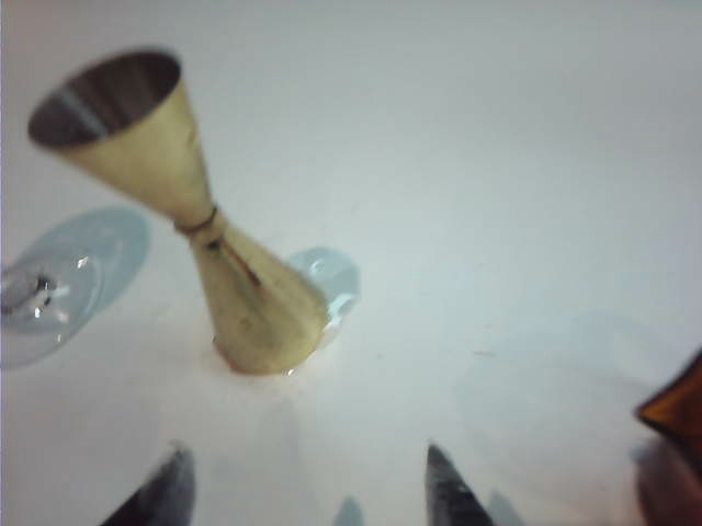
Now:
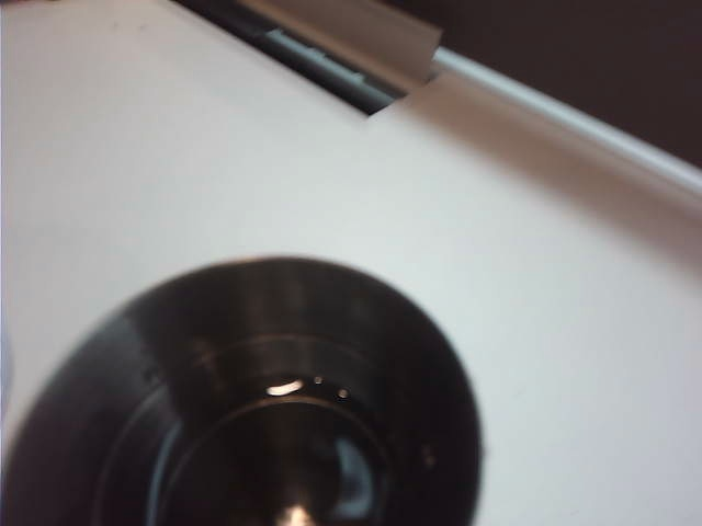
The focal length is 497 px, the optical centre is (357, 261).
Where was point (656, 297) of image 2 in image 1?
out of view
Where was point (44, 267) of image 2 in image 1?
out of view
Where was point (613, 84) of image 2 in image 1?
out of view
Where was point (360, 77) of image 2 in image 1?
out of view
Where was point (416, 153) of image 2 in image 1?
out of view
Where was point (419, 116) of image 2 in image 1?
out of view
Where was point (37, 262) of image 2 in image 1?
out of view
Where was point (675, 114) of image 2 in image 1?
out of view
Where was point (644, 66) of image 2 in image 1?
out of view
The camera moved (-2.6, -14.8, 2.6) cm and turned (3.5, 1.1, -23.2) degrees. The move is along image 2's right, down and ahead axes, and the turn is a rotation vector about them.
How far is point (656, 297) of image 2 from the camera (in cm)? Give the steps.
In image 1: out of view, so can't triangulate
Depth by eye ≈ 35.8 cm
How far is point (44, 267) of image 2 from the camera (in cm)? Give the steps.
In image 1: out of view, so can't triangulate
Depth by eye ≈ 33.6 cm
